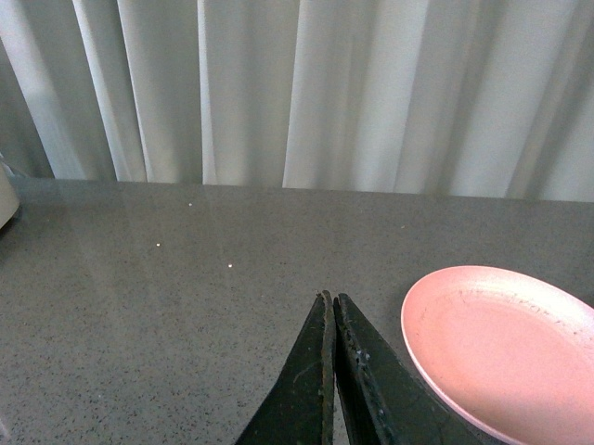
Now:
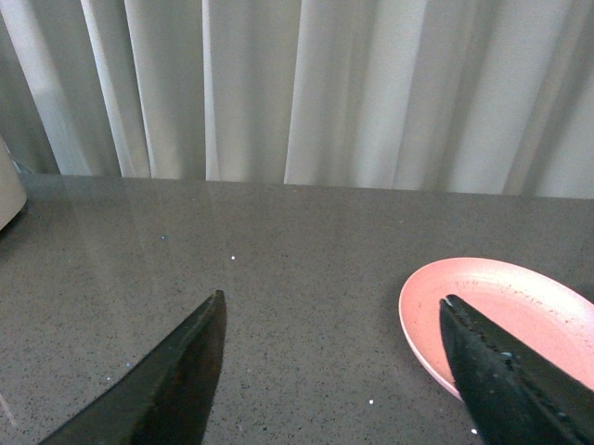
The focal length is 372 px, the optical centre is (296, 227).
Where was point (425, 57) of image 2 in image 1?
[427, 57]
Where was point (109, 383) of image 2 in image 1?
[100, 401]
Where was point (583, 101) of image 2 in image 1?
[589, 102]
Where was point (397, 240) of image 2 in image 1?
[399, 246]
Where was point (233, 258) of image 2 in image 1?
[230, 266]
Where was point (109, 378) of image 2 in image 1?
[100, 396]
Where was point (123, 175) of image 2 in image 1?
[119, 179]
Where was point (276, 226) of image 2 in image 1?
[274, 232]
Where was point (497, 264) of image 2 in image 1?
[502, 273]
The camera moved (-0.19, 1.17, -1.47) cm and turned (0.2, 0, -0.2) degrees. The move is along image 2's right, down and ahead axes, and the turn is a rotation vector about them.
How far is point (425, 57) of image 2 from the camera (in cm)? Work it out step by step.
Same point in image 1: (427, 57)
Lens distortion: small
With the camera's turn undone = (427, 57) rotated by (-0.2, 0, 0.2) degrees = (427, 59)
Disparity in x = 427 - 425 = 2 px, too small to triangulate
Estimated depth ≈ 58.8 cm
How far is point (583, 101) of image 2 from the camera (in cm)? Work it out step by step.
Same point in image 1: (589, 102)
Lens distortion: small
With the camera's turn undone = (589, 102) rotated by (-0.2, 0, 0.2) degrees = (589, 104)
Disparity in x = 589 - 583 = 6 px, too small to triangulate
Estimated depth ≈ 62.1 cm
